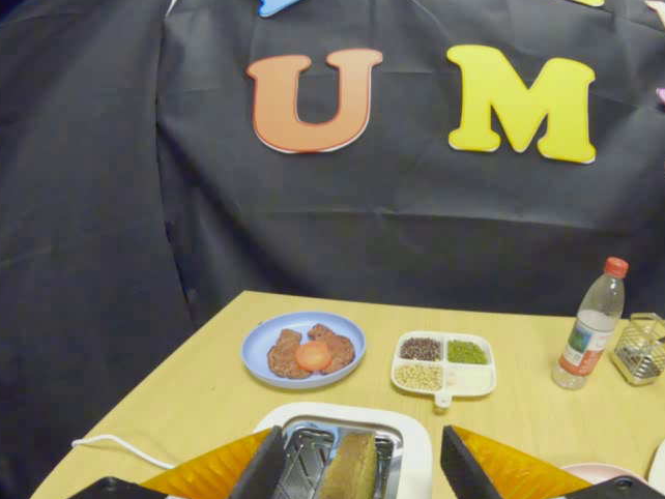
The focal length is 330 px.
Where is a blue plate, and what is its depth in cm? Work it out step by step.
Position in the image: (256, 345)
Opposite edges: (239, 349), (364, 349)
Span in the image = 364 − 239 = 125 px
Actual span ≈ 20.3 cm
Distance from the camera = focal length × actual span ÷ span in the image = 330 × 20.3 ÷ 125 = 53.6 cm
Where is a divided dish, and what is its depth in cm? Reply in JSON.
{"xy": [474, 384], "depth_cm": 45.0}
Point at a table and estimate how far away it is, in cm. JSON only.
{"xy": [531, 413], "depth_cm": 39.3}
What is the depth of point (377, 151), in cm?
67.5
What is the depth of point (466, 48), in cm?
53.9
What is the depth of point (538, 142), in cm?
62.3
